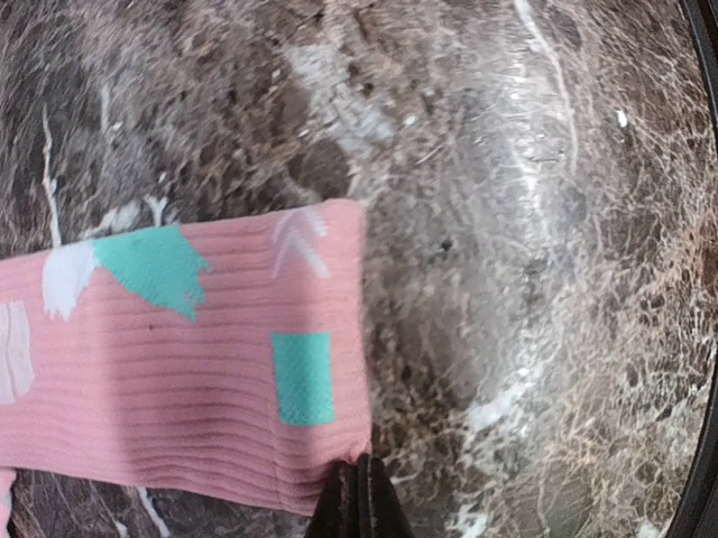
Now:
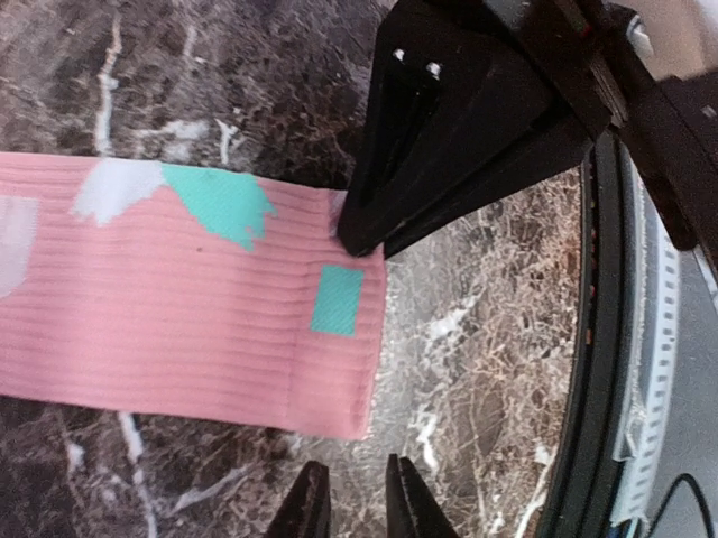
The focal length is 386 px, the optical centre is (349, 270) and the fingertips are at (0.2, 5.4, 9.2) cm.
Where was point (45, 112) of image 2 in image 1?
[16, 232]
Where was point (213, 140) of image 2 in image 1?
[146, 223]
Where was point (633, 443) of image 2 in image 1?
out of view
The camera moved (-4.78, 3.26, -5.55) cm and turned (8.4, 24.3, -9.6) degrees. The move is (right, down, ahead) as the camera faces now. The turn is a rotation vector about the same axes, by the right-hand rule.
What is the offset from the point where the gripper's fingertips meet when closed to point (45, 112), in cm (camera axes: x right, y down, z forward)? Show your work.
In image 1: (16, 232)
Lens distortion: too large to triangulate
Estimated depth ~ 10.7 cm
Right of the camera ~ -11.7 cm
Down from the camera ~ -6.1 cm
Offset = (right, down, depth) - fingertips = (-11.7, -6.1, 10.7) - (0.2, 5.4, 9.2) = (-11.9, -11.5, 1.5) cm
If I closed now, would that point be between the fingertips? no
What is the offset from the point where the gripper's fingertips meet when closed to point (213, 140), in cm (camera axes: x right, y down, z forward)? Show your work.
In image 1: (146, 223)
Lens distortion: large, but it mostly cancels out here
Corrected for the turn = (146, 223) rotated by (-8.4, -24.3, 9.6) degrees = (-125, 209)
Parallax in x = -125 - 213 = -338 px
Pixels from centre = -125 - 349 = -474 px
Depth = (focal length * move right - pixels from centre * move ahead) / parallax = (386 * (-4.78) - (-474) * (-5.55)) / (-338) = (-1845.08 - 2630.7) / (-338) = -4475.78 / (-338) = 13.2 cm
Right of the camera ~ -5.1 cm
Down from the camera ~ -4.9 cm
Offset = (right, down, depth) - fingertips = (-5.1, -4.9, 13.2) - (0.2, 5.4, 9.2) = (-5.3, -10.3, 4.0) cm
If I closed now, would that point be between the fingertips? no
